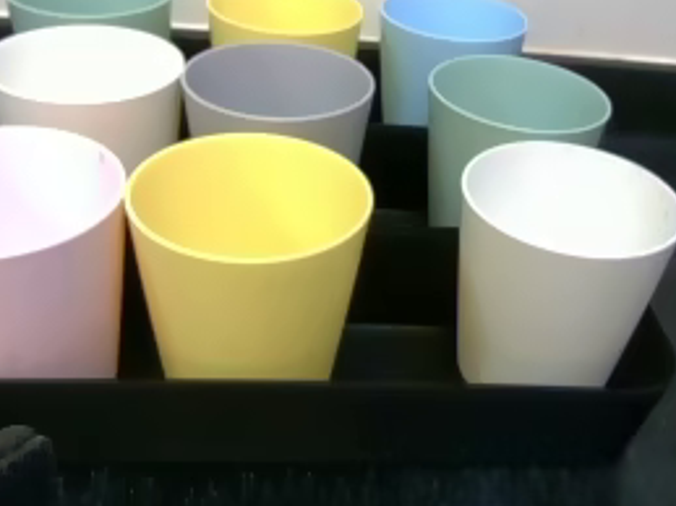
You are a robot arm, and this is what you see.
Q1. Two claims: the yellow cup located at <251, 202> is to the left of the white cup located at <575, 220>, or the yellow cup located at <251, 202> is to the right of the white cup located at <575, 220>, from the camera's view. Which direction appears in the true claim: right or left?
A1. Left

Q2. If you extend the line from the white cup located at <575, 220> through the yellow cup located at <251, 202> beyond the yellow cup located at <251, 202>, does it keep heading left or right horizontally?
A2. Left

